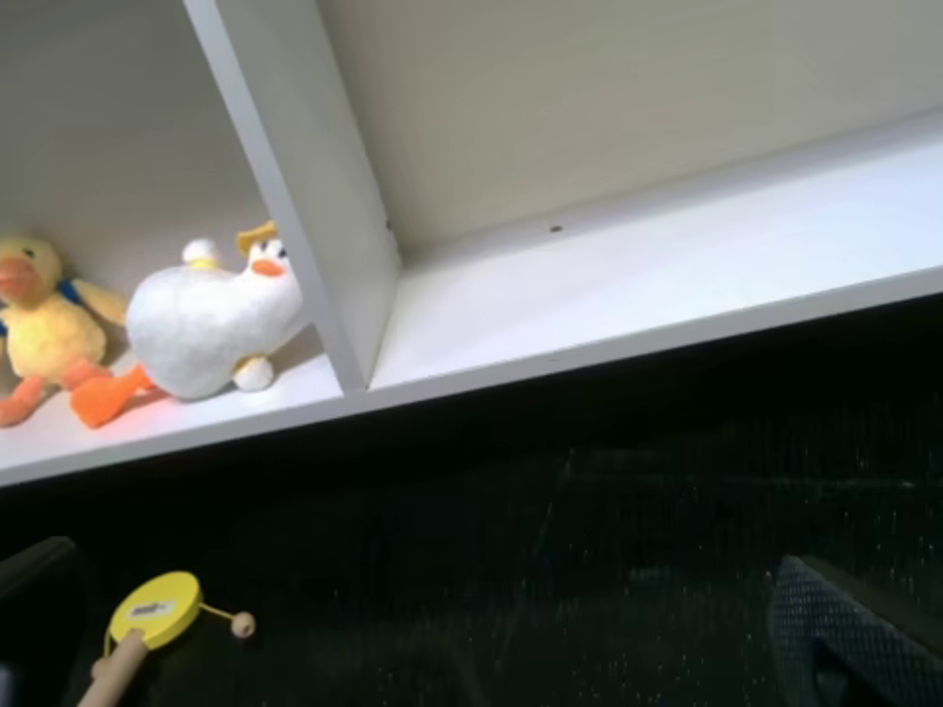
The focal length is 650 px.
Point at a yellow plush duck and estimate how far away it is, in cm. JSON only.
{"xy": [46, 323], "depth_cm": 44.6}
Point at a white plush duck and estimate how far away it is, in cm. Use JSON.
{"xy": [211, 315], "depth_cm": 34.2}
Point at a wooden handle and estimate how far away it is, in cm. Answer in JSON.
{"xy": [132, 645], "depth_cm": 32.7}
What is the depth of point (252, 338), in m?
0.347
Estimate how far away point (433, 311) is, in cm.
38.2
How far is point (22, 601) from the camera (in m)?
0.074
